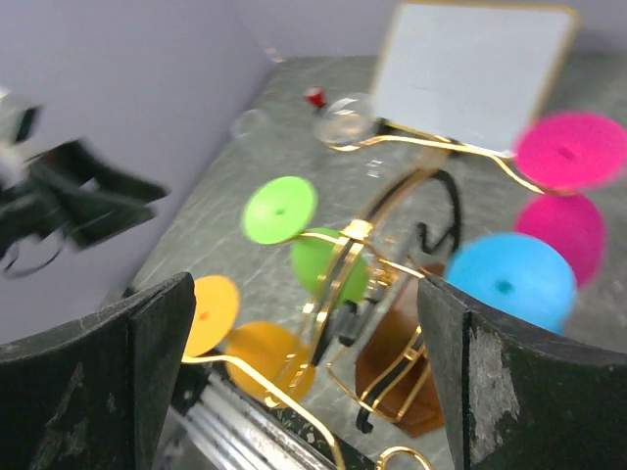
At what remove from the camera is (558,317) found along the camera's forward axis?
221 mm

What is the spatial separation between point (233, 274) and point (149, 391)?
2.082 feet

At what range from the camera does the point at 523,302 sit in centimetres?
23.5

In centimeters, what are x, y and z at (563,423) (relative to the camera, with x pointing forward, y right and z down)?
(6.2, 4.0, 3.1)

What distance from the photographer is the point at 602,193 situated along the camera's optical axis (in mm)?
501

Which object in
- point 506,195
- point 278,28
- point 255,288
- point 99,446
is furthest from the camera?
point 278,28

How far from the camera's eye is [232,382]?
24.55 inches

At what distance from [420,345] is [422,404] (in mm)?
70

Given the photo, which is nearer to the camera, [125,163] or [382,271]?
[382,271]

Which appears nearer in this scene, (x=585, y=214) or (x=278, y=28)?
(x=585, y=214)

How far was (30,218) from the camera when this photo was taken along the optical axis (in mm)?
411

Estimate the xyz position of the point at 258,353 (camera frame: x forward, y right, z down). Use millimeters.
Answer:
(375, -61, 119)

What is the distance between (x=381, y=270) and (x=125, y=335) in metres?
0.268

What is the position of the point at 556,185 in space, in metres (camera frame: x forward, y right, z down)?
(0.271, 0.167, -0.033)

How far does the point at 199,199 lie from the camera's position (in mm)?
894

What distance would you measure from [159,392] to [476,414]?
0.091 m

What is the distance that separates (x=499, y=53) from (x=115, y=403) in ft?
2.102

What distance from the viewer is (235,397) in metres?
0.603

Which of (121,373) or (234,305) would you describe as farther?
(234,305)

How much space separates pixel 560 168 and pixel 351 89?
0.625 m

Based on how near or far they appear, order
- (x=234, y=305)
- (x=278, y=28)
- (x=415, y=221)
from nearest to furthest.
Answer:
1. (x=234, y=305)
2. (x=415, y=221)
3. (x=278, y=28)

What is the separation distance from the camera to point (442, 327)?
0.393 ft

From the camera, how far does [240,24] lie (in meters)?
0.950
